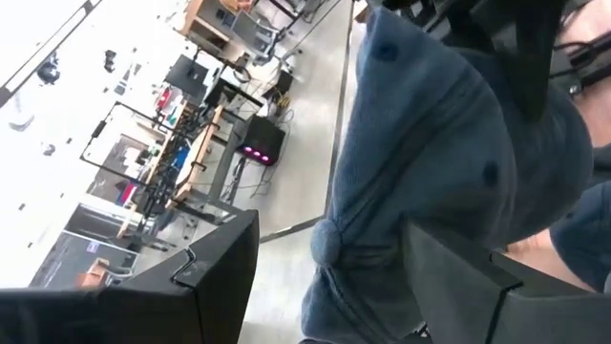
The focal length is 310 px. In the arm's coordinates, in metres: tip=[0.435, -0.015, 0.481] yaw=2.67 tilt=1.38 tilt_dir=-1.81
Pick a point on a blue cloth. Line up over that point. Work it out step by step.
Blue cloth: pixel (449, 162)
Spot straight below the gripper: (360, 243)
Gap right in the picture ~ 0.039 m
Gap up in the picture ~ 0.020 m
Picture right, in the arm's axes = (cos(yaw), sin(yaw)) = (cos(2.67), sin(2.67)) = (-0.891, 0.454)
Picture up, in the arm's axes = (-sin(yaw), cos(yaw)) = (-0.454, -0.891)
Move = gap right * picture right + gap up * picture up = 0.039 * (-0.891, 0.454) + 0.020 * (-0.454, -0.891) = (-0.044, 0.000) m
Target = tip + move = (0.435, -0.015) + (-0.044, 0.000) = (0.391, -0.015) m
Distance to move = sqrt((-0.044)**2 + 0.000**2) = 0.044 m
Lined up already (within 0.02 m)? 0.044 >= 0.02, so no
